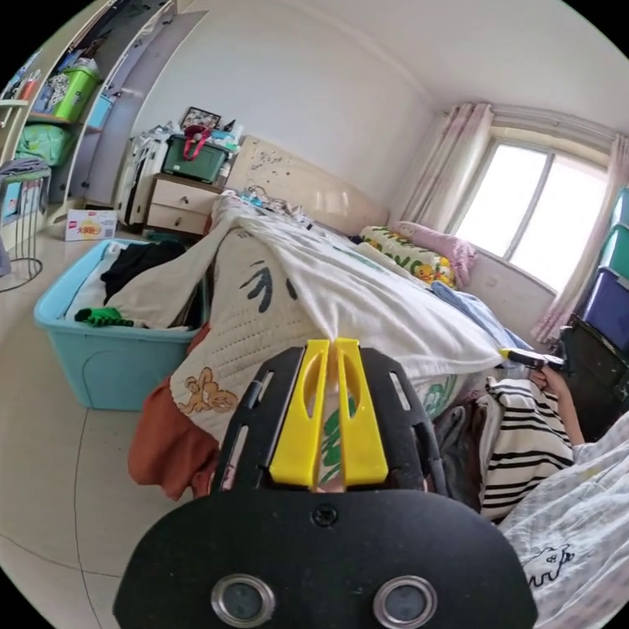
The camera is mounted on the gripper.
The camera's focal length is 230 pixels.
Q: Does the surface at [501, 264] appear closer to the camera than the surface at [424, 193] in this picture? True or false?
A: True.
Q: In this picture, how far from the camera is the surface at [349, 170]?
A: 3.30 metres.
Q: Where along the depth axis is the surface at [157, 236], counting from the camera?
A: 2.10 metres.
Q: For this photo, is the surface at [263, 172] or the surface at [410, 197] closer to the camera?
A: The surface at [263, 172].
